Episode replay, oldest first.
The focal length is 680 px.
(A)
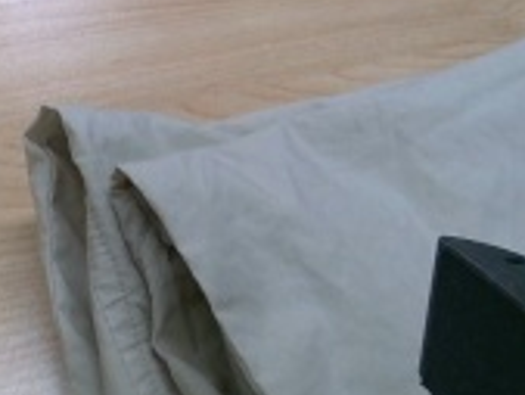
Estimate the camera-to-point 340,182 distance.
I'd estimate 16.0cm.
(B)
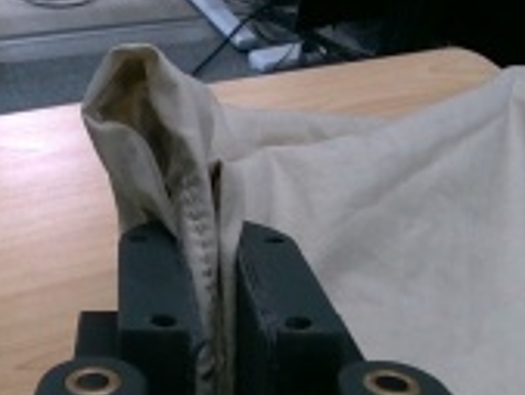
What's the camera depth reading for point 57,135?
It's about 45.5cm away.
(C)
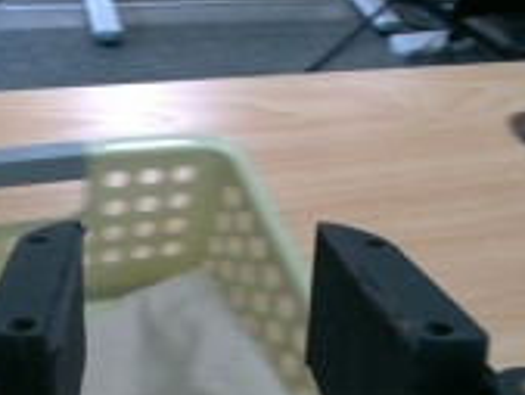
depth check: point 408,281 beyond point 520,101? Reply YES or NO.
NO
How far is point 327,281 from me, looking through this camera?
9.9cm or so.
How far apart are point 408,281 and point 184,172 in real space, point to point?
About 21.5cm apart.
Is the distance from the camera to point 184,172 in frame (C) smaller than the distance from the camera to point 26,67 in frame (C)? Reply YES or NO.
YES
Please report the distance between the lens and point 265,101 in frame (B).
The camera is 53.8cm from point 265,101 in frame (B).
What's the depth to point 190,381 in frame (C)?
That's 29.9cm.
